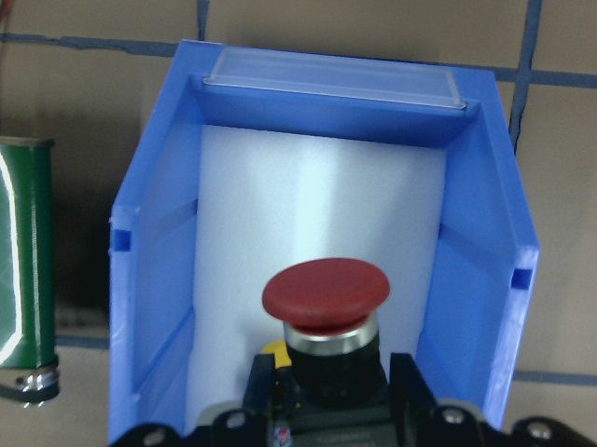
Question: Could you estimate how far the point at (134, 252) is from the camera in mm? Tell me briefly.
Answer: Roughly 205 millimetres.

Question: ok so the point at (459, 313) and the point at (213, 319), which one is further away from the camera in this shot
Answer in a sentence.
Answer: The point at (213, 319) is the more distant one.

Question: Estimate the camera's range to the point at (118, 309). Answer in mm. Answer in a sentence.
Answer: That's 208 millimetres.

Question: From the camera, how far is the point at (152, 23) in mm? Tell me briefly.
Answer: About 321 millimetres.

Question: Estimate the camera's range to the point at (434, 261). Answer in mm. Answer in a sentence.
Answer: It's 311 millimetres away.

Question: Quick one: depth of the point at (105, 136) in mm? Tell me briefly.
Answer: Close to 336 millimetres.

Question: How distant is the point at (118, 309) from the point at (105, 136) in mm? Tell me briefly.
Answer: 179 millimetres

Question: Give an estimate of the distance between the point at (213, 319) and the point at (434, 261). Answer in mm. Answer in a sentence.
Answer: That's roughly 166 millimetres.

